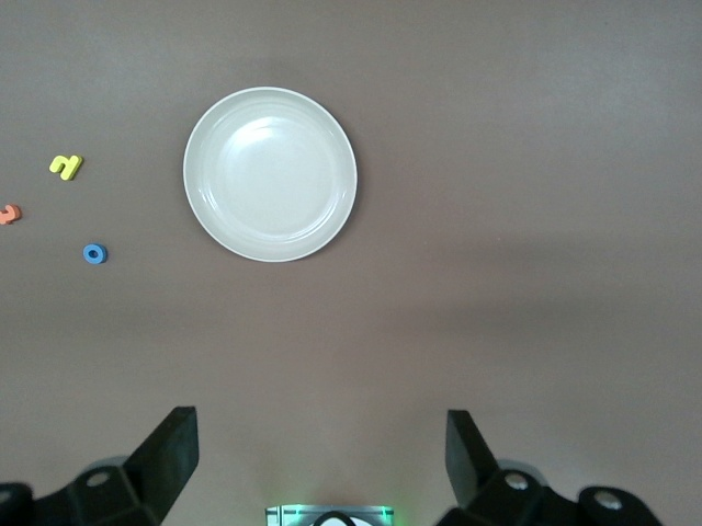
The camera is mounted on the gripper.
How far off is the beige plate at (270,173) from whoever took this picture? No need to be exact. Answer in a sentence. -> The beige plate at (270,173) has a depth from the camera of 0.51 metres.
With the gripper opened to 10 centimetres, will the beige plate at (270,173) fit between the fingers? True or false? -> False.
